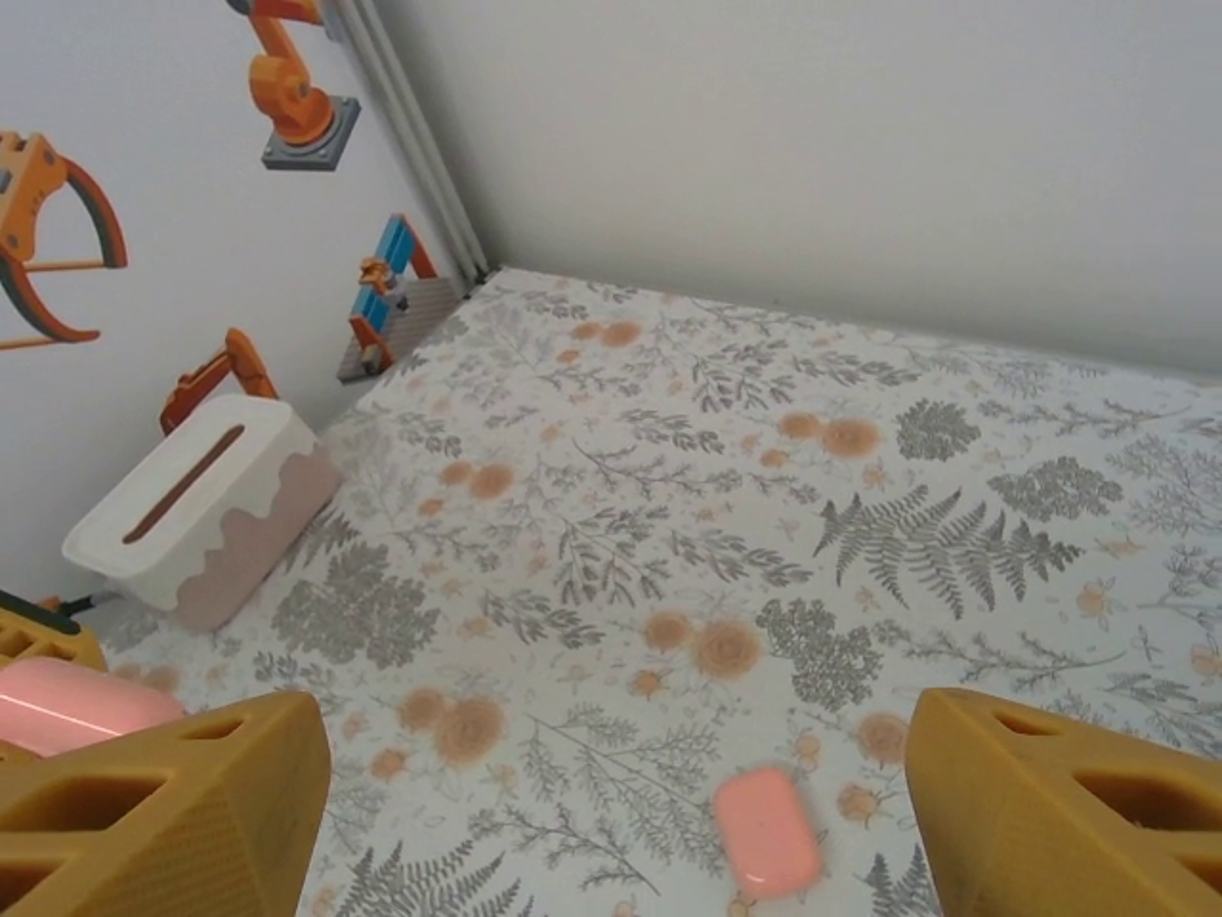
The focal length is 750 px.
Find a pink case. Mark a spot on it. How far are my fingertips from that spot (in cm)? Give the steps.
Where the fingertips would meet: pixel (617, 731), depth ≈ 9.4 cm
Pink case: pixel (770, 841), depth ≈ 37.0 cm
Forward = object depth − fingertip depth = 37.0 − 9.4 = 27.6 cm
Right of the fingertips ≈ 7.7 cm
Down from the fingertips ≈ 15.6 cm
Distance = √(forward² + right² + down²) = √(27.6² + 7.7² + 15.6²) = 32.6 cm
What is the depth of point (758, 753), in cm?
42.2
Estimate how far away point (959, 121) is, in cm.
52.3
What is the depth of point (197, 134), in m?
0.67
